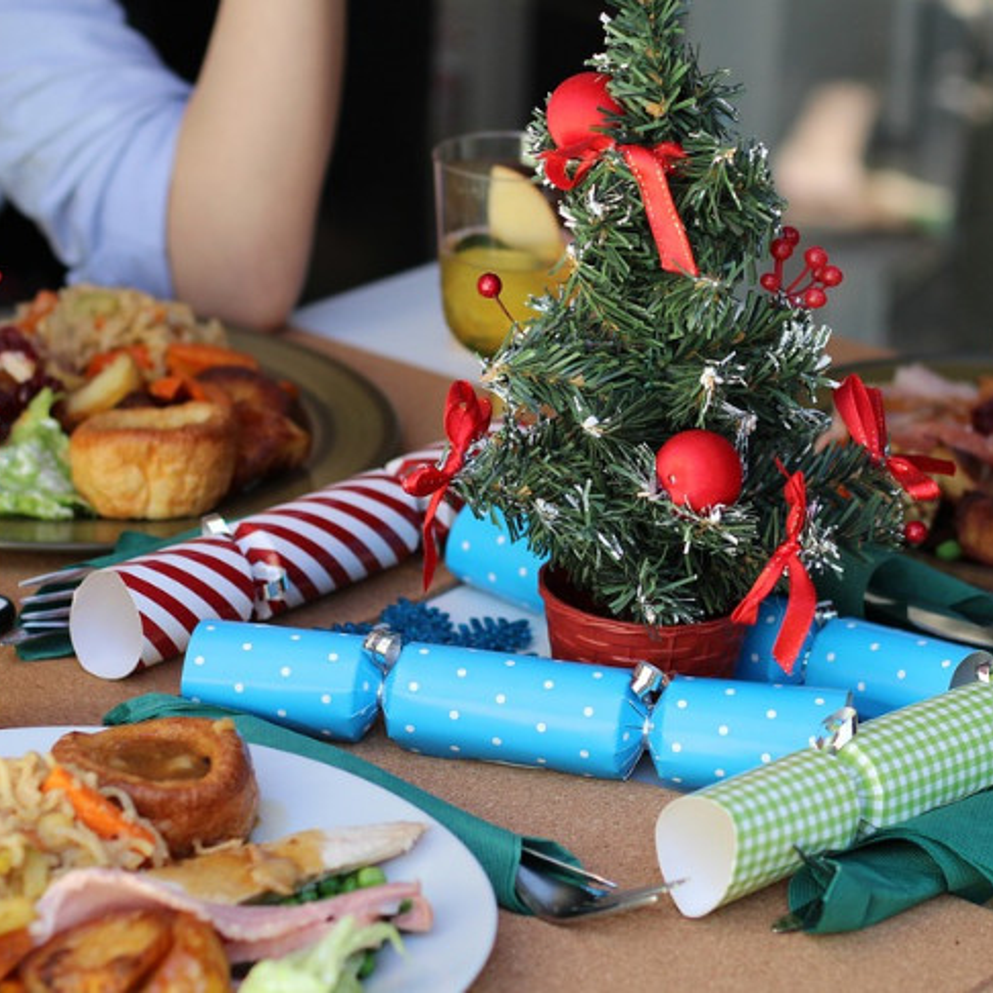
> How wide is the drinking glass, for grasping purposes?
6.0 cm.
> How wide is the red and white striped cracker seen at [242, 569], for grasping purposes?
3.7 cm.
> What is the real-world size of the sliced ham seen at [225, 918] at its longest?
11.3 cm.
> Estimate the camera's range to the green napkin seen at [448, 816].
84.7 cm.
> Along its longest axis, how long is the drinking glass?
10.5 cm.
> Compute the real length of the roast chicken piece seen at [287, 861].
8.5 cm.
